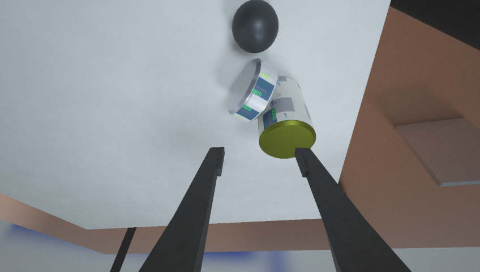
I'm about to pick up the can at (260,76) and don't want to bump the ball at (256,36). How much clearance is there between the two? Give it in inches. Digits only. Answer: 0.3
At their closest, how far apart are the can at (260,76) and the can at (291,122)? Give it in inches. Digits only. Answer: 0.2
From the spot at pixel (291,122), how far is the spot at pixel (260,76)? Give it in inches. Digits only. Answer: 2.6
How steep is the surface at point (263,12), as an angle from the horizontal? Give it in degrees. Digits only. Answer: 52
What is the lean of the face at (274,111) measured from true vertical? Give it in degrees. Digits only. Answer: 0
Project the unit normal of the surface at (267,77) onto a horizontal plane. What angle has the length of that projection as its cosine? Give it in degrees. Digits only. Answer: 28
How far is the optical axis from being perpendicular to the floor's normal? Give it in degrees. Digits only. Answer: 43
